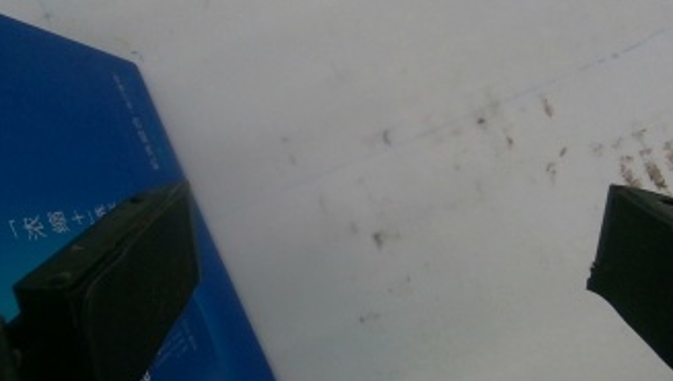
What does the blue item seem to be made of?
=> Printed card or paper
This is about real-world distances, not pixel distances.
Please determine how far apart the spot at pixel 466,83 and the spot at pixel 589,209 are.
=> 86mm.
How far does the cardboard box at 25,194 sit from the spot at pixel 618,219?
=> 150mm.
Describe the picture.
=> A blue printed item, possibly a box, lies at the left on a stained white surface, with two black gripper fingers at the edges.
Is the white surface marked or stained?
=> Yes, it has dark marks.
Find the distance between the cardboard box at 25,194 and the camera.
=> 129mm.
